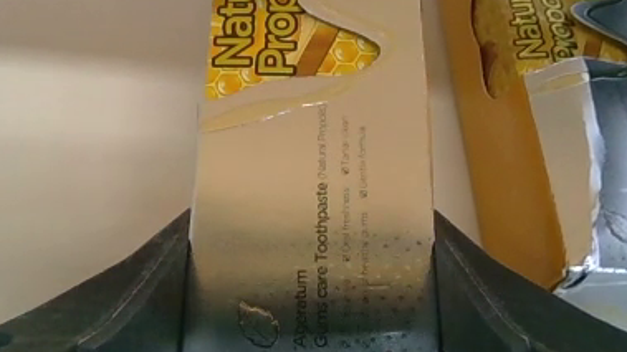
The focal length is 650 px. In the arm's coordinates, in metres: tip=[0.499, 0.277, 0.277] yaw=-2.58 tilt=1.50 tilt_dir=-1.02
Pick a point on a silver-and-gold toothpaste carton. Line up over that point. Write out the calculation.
Silver-and-gold toothpaste carton: pixel (310, 68)
Where the gripper would land: (312, 224)
Error right in the picture ≈ -0.005 m
Error up in the picture ≈ 0.018 m
Picture right, in the arm's axes = (cos(yaw), sin(yaw)) = (cos(-2.58), sin(-2.58)) = (-0.846, -0.533)
Picture up, in the arm's axes = (-sin(yaw), cos(yaw)) = (0.533, -0.846)
Move = error right × picture right + error up × picture up = -0.005 × (-0.846, -0.533) + 0.018 × (0.533, -0.846) = (0.014, -0.013) m
Target = tip + move = (0.499, 0.277) + (0.014, -0.013) = (0.513, 0.264) m
Length of the move = √(0.014² + (-0.013)²) = 0.019 m
Lined up already (within 0.02 m)? 0.019 < 0.02, so yes
